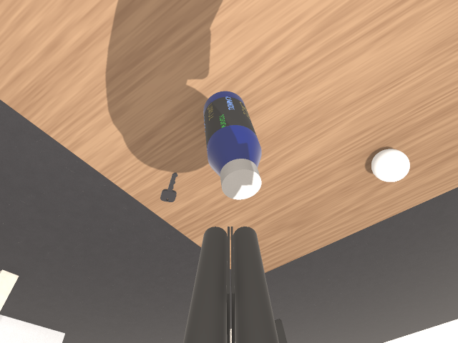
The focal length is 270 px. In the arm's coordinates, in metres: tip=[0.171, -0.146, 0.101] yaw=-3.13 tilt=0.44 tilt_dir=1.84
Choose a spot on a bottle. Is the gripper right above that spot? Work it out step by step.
Bottle: pixel (232, 145)
Spot straight below the gripper: (207, 88)
Gap right in the picture ≈ 0.014 m
Gap up in the picture ≈ -0.009 m
Picture right, in the arm's axes = (cos(yaw), sin(yaw)) = (cos(-3.13), sin(-3.13)) = (-1.000, -0.012)
Picture up, in the arm's axes = (-sin(yaw), cos(yaw)) = (0.012, -1.000)
Move = gap right × picture right + gap up × picture up = 0.014 × (-1.000, -0.012) + (-0.009) × (0.012, -1.000) = (-0.014, 0.009) m
Target = tip + move = (0.171, -0.146) + (-0.014, 0.009) = (0.157, -0.137) m
Distance to move = √((-0.014)² + 0.009²) = 0.017 m
Lined up (within 0.02 m)? 0.017 < 0.02, so yes
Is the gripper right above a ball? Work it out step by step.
Ball: pixel (390, 165)
Spot straight below the gripper: (207, 88)
Gap right in the picture ≈ 0.217 m
Gap up in the picture ≈ -0.095 m
Picture right, in the arm's axes = (cos(yaw), sin(yaw)) = (cos(-3.13), sin(-3.13)) = (-1.000, -0.012)
Picture up, in the arm's axes = (-sin(yaw), cos(yaw)) = (0.012, -1.000)
Move = gap right × picture right + gap up × picture up = 0.217 × (-1.000, -0.012) + (-0.095) × (0.012, -1.000) = (-0.218, 0.092) m
Target = tip + move = (0.171, -0.146) + (-0.218, 0.092) = (-0.047, -0.054) m
Distance to move = √((-0.218)² + 0.092²) = 0.237 m
Lined up (within 0.02 m)? 0.237 ≥ 0.02, so no
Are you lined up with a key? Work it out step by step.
Key: pixel (169, 192)
Spot straight below the gripper: (207, 88)
Gap right in the picture ≈ -0.059 m
Gap up in the picture ≈ -0.138 m
Picture right, in the arm's axes = (cos(yaw), sin(yaw)) = (cos(-3.13), sin(-3.13)) = (-1.000, -0.012)
Picture up, in the arm's axes = (-sin(yaw), cos(yaw)) = (0.012, -1.000)
Move = gap right × picture right + gap up × picture up = -0.059 × (-1.000, -0.012) + (-0.138) × (0.012, -1.000) = (0.057, 0.139) m
Target = tip + move = (0.171, -0.146) + (0.057, 0.139) = (0.228, -0.007) m
Distance to move = √(0.057² + 0.139²) = 0.150 m
Lined up (within 0.02 m)? 0.150 ≥ 0.02, so no
